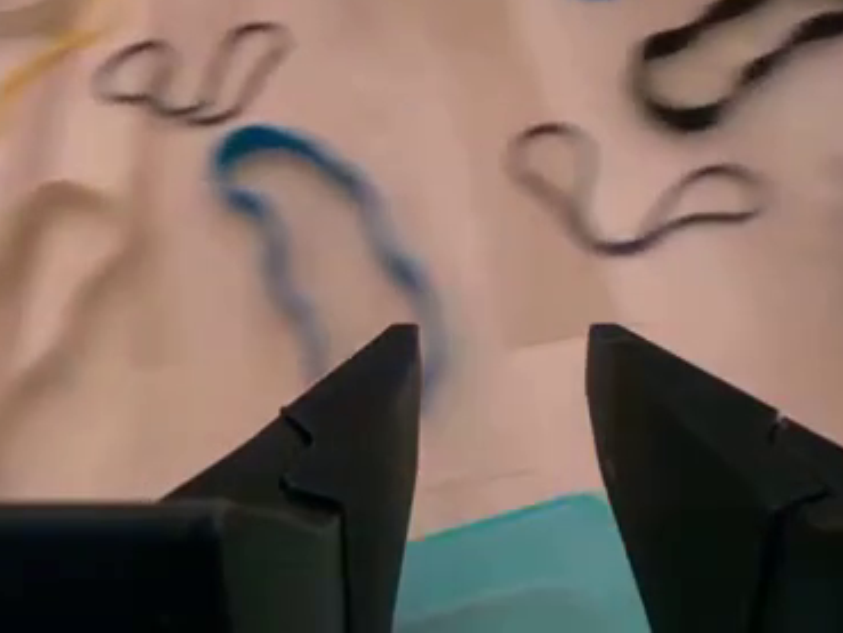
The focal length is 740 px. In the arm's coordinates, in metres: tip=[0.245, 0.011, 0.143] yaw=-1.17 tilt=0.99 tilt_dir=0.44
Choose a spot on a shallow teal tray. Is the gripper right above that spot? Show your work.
Shallow teal tray: pixel (524, 572)
Going straight down, the gripper lands at: (492, 572)
Error right in the image ≈ 0.010 m
Error up in the image ≈ 0.000 m
Image right, in the arm's axes = (cos(yaw), sin(yaw)) = (cos(-1.17), sin(-1.17)) = (0.390, -0.921)
Image up, in the arm's axes = (-sin(yaw), cos(yaw)) = (0.921, 0.390)
Move = error right × image right + error up × image up = 0.010 × (0.390, -0.921) + 0.000 × (0.921, 0.390) = (0.004, -0.009) m
Target = tip + move = (0.245, 0.011) + (0.004, -0.009) = (0.249, 0.002) m
Distance to move = √(0.004² + (-0.009)²) = 0.010 m
Lined up (within 0.02 m)? 0.010 < 0.02, so yes
